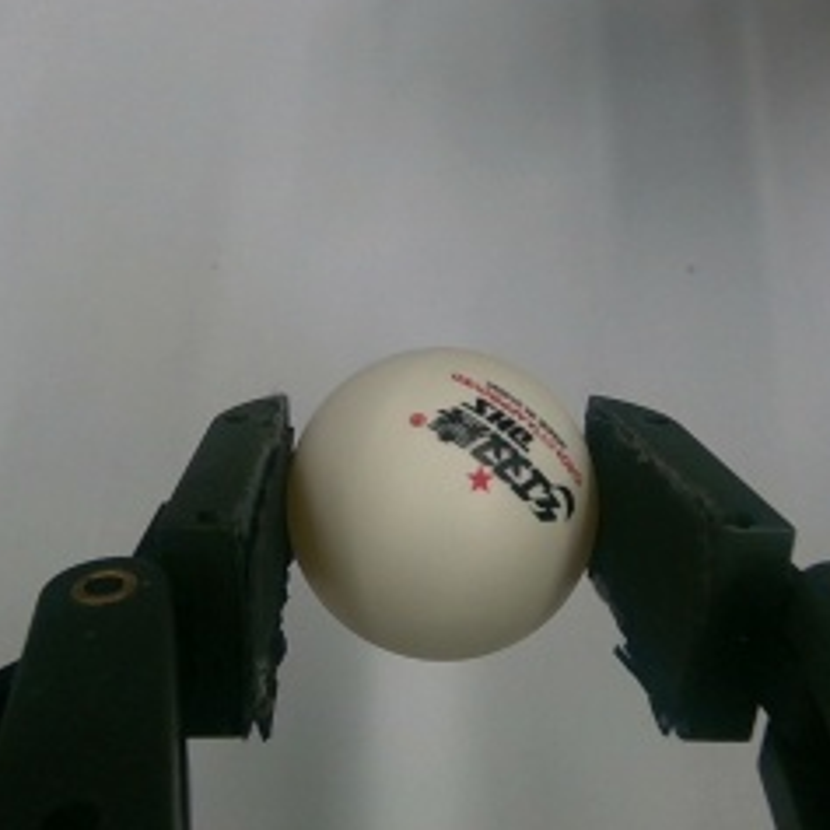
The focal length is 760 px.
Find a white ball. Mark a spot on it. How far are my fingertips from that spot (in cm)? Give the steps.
Where the fingertips would meet: pixel (436, 460), depth ≈ 11.4 cm
White ball: pixel (439, 471), depth ≈ 7.1 cm
Forward = object depth - fingertip depth = 7.1 - 11.4 = -4.3 cm
Right of the fingertips ≈ -0.3 cm
Down from the fingertips ≈ -0.2 cm
Distance = √(forward² + right² + down²) = √((-4.3)² + (-0.3)² + (-0.2)²) = 4.3 cm
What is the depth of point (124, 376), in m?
0.217
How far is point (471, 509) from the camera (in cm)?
7.1
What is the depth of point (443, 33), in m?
0.248
